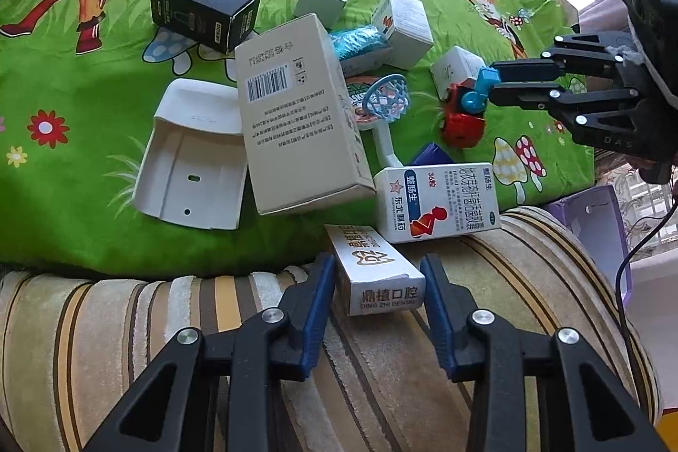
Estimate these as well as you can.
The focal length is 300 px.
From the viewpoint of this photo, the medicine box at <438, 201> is 157 mm away.
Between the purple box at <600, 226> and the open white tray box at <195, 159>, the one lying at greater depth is the purple box.
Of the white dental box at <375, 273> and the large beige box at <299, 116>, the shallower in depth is the white dental box.
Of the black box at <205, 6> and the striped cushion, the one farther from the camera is the black box.
